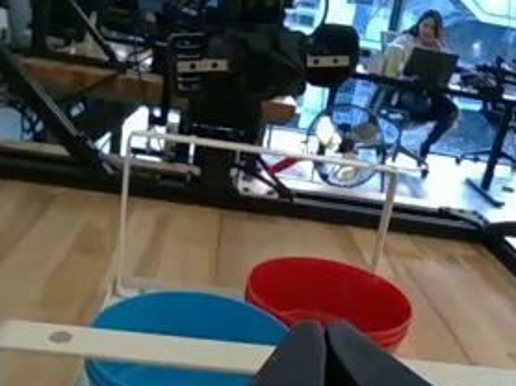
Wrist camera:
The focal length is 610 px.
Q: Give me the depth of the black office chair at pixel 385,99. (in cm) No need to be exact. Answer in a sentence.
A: The distance between the lens and the black office chair at pixel 385,99 is 446 centimeters.
